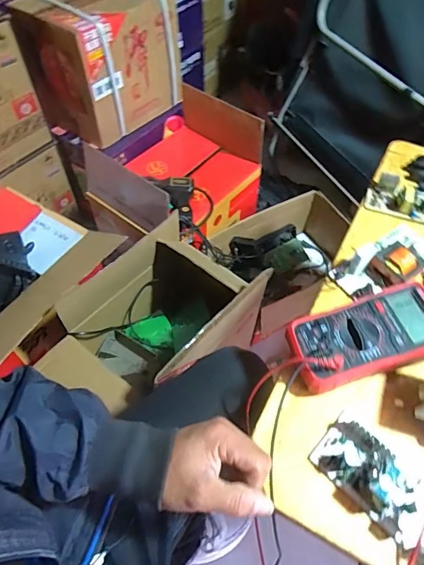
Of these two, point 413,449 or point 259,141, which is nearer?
point 413,449

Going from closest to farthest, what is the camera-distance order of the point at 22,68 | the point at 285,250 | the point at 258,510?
the point at 258,510 → the point at 22,68 → the point at 285,250

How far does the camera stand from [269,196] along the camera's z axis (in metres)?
1.352

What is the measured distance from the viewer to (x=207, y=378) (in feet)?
1.862

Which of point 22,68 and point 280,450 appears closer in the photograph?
point 280,450

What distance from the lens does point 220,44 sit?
160.8 centimetres

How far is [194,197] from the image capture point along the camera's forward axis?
3.386 ft

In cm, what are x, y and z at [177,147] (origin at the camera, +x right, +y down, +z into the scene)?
(-9.4, -37.7, 113.1)

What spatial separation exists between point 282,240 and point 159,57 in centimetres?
59.5

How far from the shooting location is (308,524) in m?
0.401

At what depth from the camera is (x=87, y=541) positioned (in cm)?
43.6

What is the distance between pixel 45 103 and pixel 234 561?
1.145 m

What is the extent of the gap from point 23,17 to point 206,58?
85.8cm

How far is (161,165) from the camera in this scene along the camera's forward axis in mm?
1095

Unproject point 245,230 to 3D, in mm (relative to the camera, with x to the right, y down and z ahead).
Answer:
(96, -143, 1115)

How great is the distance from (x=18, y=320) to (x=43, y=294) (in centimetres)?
6.3

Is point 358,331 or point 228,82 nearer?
point 358,331

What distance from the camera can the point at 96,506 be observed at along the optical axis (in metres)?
0.452

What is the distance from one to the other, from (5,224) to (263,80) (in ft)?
3.291

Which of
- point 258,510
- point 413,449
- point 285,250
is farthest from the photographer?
point 285,250

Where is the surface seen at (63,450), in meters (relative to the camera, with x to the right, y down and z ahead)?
(-0.127, 0.144, 0.362)

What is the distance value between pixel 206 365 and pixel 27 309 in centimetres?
38.5

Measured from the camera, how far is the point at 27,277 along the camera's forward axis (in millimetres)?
891
